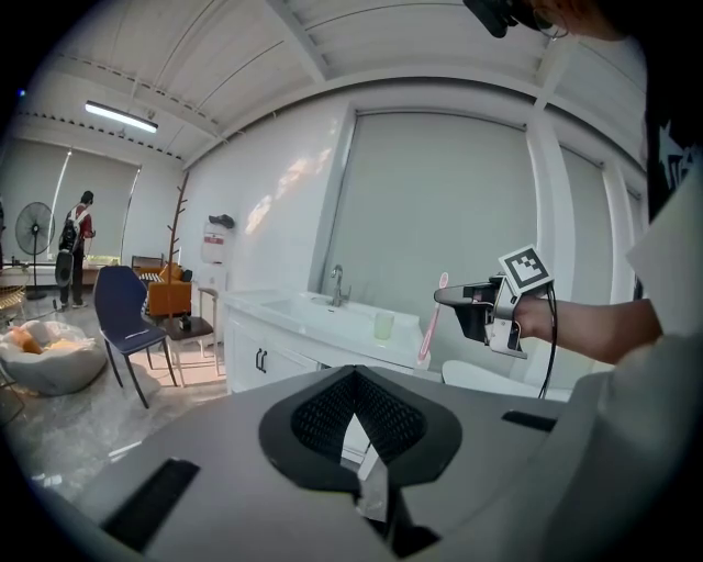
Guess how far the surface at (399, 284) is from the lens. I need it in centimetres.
115.0 centimetres

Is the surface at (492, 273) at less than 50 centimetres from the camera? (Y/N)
N

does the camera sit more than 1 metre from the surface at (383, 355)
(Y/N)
N

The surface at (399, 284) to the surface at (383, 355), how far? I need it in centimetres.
70.5 centimetres

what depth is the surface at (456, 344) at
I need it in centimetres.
102.1 centimetres

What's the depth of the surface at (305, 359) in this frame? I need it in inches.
24.9 inches

